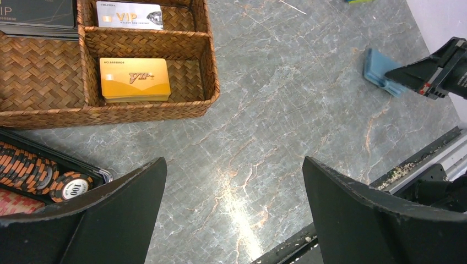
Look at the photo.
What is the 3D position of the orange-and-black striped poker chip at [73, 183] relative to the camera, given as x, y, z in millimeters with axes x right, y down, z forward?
(-190, 59, 274)

